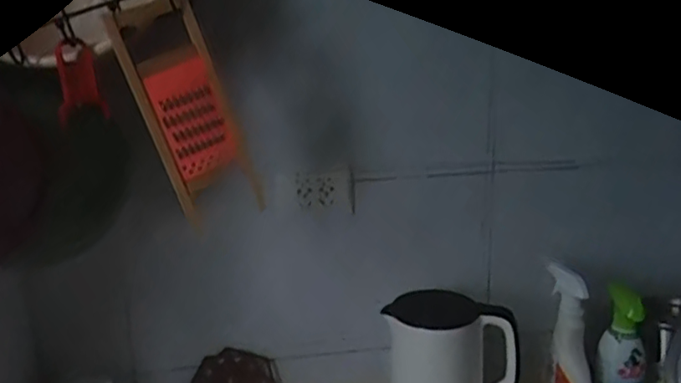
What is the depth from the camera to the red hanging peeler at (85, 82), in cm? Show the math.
Edge pixels: (61, 40), (109, 117)
Actual size parallel to the image plane ≈ 9.6 cm
Size in the image = √((109 − 61)² + (117 − 40)²) = 91 px
Focal length ≈ 630 px
Distance from the camera = focal length × actual size / size in the image = 630 × 9.6 / 91 = 66.5 cm
